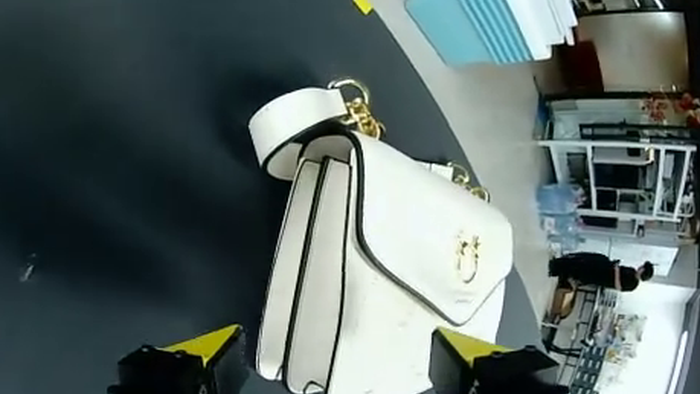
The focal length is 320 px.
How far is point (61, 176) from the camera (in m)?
0.105
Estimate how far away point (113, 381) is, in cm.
12.2
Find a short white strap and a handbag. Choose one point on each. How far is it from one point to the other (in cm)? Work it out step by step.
Short white strap: at (278, 127), depth ≈ 12.7 cm
Handbag: at (392, 252), depth ≈ 14.0 cm
Difference across the image ≈ 7.1 cm
Depth difference = 14.0 - 12.7 = 1.3 cm
Total distance = √(difference across the image² + depth difference²) = √(7.1² + 1.3²) = 7.2 cm
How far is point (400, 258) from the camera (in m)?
0.144
